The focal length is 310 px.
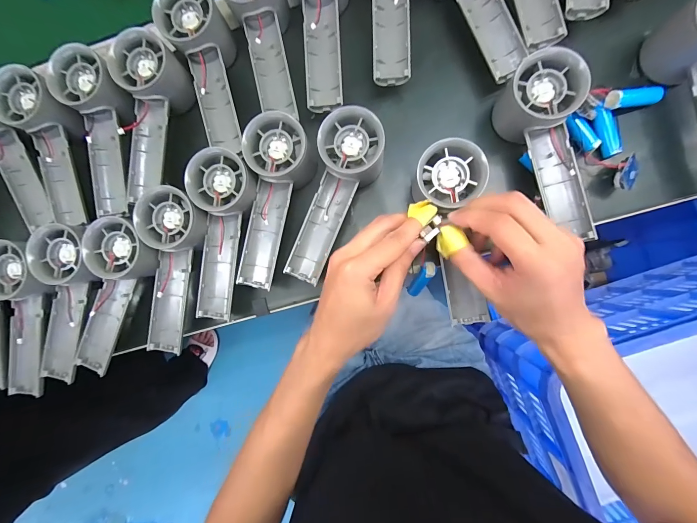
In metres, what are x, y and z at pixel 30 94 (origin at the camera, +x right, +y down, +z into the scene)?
(-0.310, -0.163, 0.300)

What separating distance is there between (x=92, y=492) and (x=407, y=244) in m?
1.435

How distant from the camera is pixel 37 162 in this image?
0.318 m

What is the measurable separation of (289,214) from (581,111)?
28.5 cm

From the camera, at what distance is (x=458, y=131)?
335 millimetres

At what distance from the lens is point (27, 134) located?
0.314m

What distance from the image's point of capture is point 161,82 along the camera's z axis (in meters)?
0.293

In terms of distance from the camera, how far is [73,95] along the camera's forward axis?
0.298 metres

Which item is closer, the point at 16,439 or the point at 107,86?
the point at 107,86

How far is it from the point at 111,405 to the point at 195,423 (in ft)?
1.066

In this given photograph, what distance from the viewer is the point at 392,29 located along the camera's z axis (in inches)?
11.55

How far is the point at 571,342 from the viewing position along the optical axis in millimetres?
234

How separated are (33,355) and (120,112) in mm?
259

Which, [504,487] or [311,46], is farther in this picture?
[311,46]

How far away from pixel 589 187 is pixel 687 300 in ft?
1.136

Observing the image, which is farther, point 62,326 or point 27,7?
point 27,7

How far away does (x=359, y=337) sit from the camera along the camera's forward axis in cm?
24.3

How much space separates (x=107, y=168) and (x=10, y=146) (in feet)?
0.358

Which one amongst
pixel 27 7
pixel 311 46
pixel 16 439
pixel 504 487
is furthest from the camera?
pixel 16 439

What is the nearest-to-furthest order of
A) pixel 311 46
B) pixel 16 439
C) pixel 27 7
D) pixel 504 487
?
pixel 504 487, pixel 311 46, pixel 27 7, pixel 16 439

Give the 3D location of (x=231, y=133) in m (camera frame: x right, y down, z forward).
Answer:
(-0.120, -0.131, 0.313)

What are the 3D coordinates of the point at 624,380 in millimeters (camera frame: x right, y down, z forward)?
(226, 97, 251)

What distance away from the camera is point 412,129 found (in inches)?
13.57
